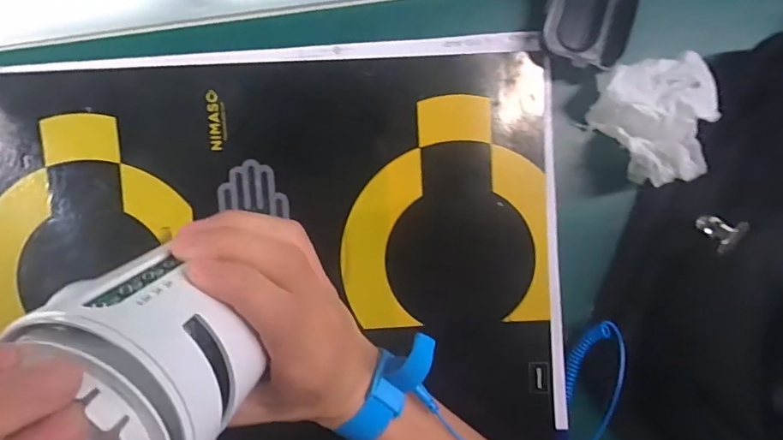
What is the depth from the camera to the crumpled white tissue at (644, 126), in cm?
27.7
